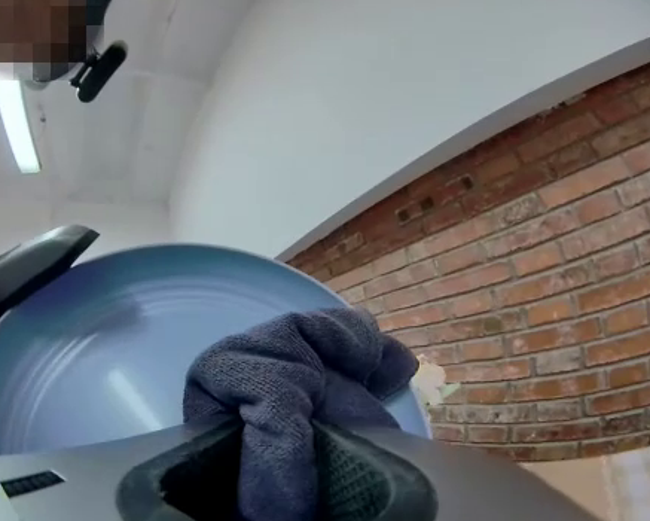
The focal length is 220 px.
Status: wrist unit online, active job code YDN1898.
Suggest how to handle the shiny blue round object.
Hold it firmly by the rim.

What is the Euclidean distance between pixel (140,170) and the cloth @ (295,380)? Give it in inches. Reply in plain English.
Just about 141.3 inches.

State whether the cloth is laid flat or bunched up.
The cloth is bunched up.

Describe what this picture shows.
A gripper holds a dark, bunched-up cloth in front of a shiny blue round dish or pan, with a brick wall and a white arch behind.

Now determine: pixel (470,399) or pixel (298,387), which is farther from the camera? Reply in plain English.
Pixel (470,399), it's more distant.

Give the depth of the cloth @ (295,380) relative to the camera. Give it in inches. Reply in plain English.
Estimated at 3.3 inches.

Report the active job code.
The active job code is YDN1898.

